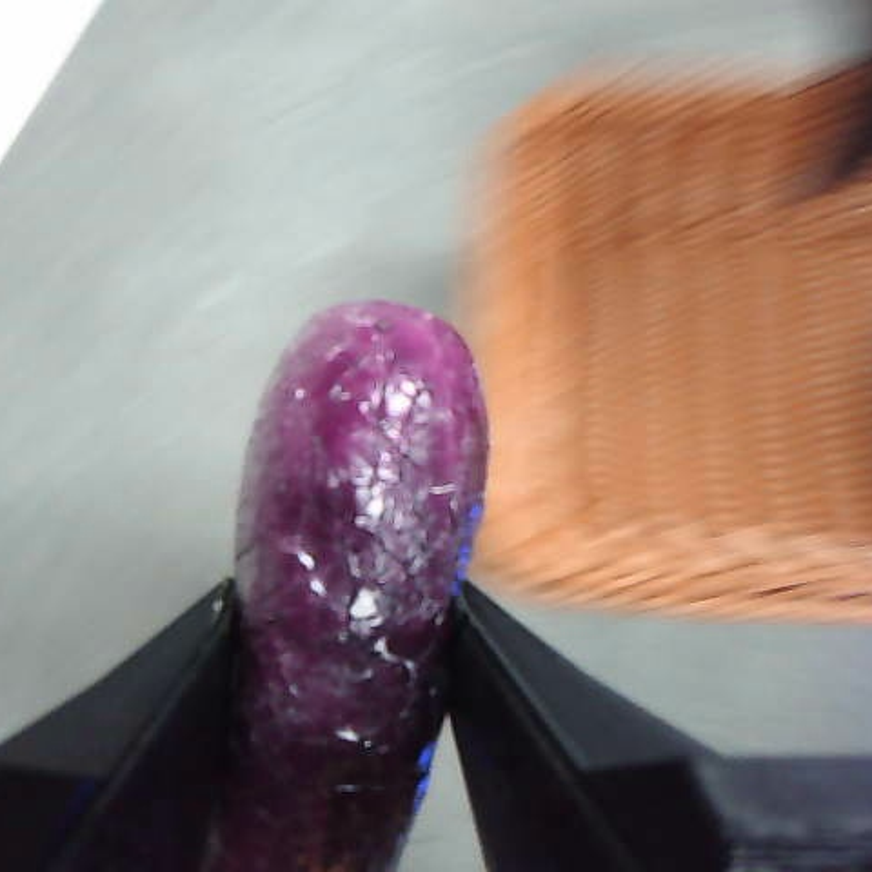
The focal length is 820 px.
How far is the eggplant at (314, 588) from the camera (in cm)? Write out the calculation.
Physical size ≈ 2.9 cm
Edges: (235, 577), (449, 608)
Size in pixels = √((449 − 235)² + (608 − 577)²) = 216 px
Distance = focal length × physical size ÷ size in pixels = 820 × 2.9 ÷ 216 = 11.0 cm
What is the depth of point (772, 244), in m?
0.381
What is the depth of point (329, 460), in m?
0.101
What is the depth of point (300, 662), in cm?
10.5
